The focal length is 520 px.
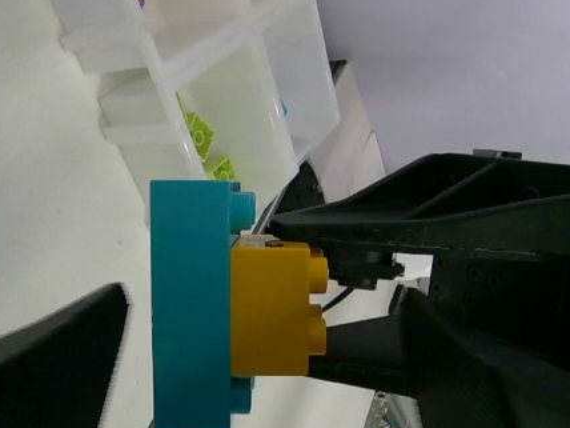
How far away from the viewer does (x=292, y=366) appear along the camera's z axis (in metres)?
0.13

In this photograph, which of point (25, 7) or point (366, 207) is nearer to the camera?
point (366, 207)

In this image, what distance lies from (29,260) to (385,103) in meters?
0.58

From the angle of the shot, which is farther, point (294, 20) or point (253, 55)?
point (294, 20)

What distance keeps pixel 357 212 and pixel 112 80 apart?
0.31m

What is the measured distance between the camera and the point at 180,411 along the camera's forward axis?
127mm

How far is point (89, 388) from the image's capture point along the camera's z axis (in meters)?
0.12

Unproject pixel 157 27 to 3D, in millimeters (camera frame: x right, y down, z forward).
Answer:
(-106, -155, 436)

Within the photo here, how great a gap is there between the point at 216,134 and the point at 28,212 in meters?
0.19

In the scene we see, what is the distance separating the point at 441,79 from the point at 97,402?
2.260 feet

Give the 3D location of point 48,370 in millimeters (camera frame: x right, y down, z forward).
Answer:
(-47, 31, 101)

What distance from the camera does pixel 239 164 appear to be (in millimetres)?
501

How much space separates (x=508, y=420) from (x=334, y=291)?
70.2cm

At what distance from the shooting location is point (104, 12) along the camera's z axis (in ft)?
1.08

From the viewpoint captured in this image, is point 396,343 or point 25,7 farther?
point 25,7

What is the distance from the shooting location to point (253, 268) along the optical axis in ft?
0.42

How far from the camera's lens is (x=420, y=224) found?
5.24 inches

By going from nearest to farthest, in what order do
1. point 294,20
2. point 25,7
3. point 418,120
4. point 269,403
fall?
point 25,7 < point 294,20 < point 269,403 < point 418,120

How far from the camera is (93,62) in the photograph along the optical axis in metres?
0.37

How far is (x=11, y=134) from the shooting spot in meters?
0.33

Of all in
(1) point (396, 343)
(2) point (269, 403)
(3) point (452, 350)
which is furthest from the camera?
(2) point (269, 403)

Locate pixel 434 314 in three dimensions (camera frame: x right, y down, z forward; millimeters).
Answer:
(35, 23, 121)

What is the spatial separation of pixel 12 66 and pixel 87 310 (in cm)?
27.5
